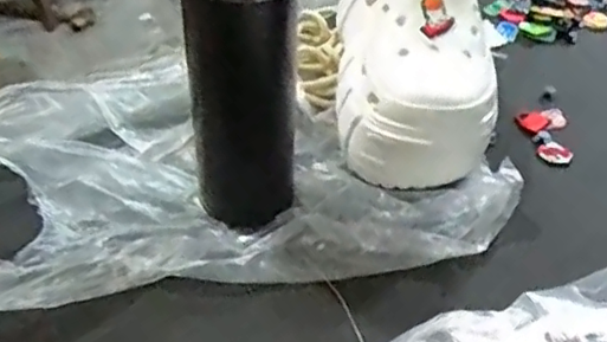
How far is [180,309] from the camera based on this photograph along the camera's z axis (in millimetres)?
448

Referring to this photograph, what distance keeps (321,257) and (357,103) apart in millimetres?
114

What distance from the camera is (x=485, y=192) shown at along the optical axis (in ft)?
1.582

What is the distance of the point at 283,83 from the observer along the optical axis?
1.447 ft

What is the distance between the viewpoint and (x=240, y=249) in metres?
0.455

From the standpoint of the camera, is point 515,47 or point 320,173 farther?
point 515,47

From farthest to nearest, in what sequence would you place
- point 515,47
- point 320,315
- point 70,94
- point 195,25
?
1. point 515,47
2. point 70,94
3. point 320,315
4. point 195,25

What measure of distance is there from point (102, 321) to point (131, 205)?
0.083 meters

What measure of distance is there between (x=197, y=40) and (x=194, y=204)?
0.433 ft

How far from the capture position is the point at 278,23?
1.349 feet

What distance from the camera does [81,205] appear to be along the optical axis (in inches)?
18.78

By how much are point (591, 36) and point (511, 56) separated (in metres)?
0.096

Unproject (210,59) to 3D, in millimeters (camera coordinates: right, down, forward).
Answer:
(-51, -61, 418)

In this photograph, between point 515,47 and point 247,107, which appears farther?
point 515,47

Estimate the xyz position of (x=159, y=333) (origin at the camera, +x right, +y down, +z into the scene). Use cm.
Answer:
(-8.8, 10.0, 44.8)

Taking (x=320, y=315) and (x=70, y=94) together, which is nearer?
(x=320, y=315)

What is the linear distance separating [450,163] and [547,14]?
285 millimetres

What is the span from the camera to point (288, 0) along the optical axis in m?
0.407

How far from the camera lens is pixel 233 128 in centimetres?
45.1

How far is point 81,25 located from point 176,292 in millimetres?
1855

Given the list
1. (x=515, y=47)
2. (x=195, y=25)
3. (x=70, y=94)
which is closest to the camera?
(x=195, y=25)

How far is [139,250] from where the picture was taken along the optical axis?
0.450 metres

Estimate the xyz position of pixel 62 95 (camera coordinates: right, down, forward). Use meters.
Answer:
(-0.170, -0.053, 0.537)
